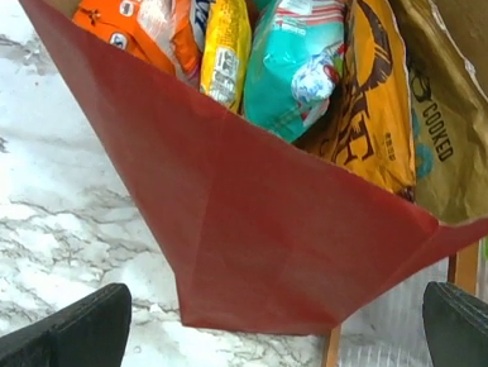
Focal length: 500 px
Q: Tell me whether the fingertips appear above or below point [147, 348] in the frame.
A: above
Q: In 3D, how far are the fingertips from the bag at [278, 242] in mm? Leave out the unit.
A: 139
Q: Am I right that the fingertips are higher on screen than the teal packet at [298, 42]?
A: no
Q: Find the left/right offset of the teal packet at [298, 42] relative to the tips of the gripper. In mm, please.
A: right: 10
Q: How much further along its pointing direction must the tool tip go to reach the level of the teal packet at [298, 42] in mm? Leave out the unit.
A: 217
